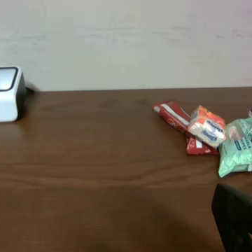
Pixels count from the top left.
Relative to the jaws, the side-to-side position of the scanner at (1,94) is 19.1 cm left.
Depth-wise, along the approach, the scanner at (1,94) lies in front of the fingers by 37.0 cm.
